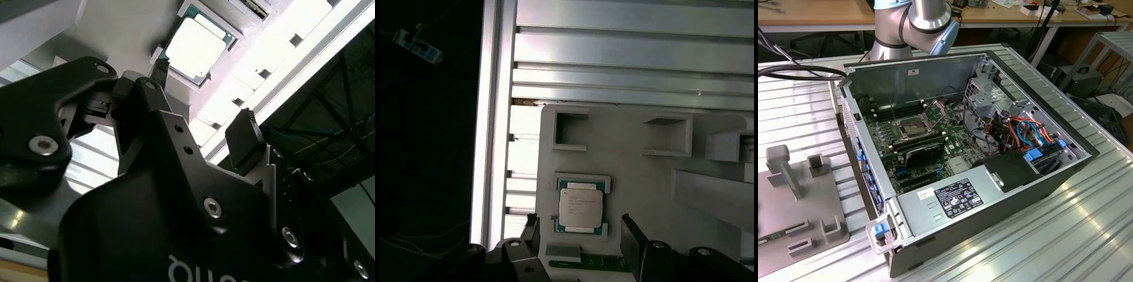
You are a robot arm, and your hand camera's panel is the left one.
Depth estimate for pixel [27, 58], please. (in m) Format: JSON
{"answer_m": 0.227}
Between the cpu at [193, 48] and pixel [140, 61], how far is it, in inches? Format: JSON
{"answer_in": 2.2}
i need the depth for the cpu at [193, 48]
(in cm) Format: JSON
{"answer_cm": 20.3}
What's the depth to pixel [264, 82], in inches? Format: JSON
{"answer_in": 9.6}
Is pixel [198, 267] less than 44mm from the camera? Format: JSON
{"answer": false}
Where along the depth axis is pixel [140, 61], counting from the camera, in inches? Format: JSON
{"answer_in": 8.8}
